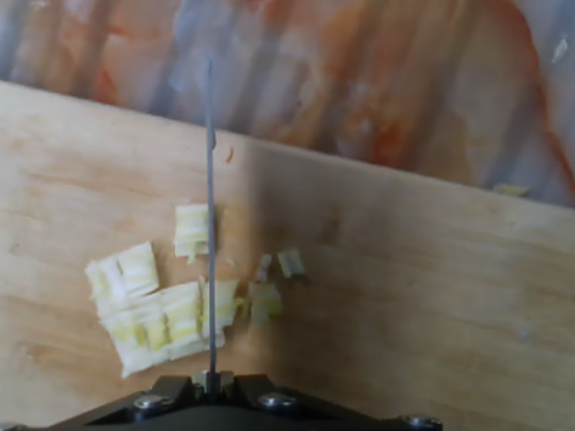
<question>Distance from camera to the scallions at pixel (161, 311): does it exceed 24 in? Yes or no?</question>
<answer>No</answer>
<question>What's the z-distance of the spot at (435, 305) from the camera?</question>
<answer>0.295 m</answer>
